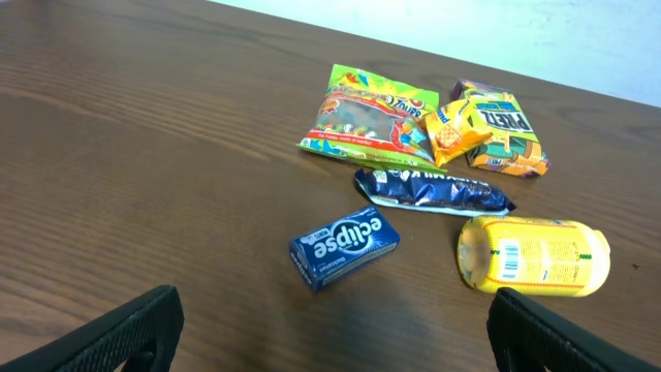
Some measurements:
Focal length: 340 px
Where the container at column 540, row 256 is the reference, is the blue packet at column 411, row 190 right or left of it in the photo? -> Left.
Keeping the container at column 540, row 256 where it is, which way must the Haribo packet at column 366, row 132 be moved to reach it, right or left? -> Right.
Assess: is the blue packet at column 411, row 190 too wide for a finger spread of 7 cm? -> No.
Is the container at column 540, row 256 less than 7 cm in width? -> Yes.
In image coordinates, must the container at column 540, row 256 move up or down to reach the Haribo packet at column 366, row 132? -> Up.
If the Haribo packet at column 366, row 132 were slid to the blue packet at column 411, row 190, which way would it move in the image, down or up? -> Down.
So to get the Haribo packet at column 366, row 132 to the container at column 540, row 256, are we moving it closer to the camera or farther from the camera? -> Closer.
